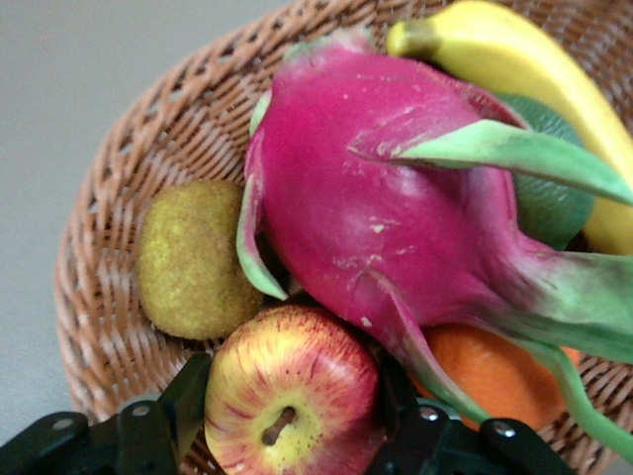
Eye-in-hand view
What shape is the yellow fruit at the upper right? It is long and curved.
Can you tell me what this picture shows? A woven basket of assorted fruit, including a dragon fruit, an apple, a kiwi and a banana, sits on a grey surface with black gripper fingers reaching in at the bottom.
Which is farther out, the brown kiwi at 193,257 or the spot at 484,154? the brown kiwi at 193,257
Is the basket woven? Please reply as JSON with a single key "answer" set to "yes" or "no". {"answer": "yes"}
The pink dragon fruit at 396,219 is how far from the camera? 11.7 cm
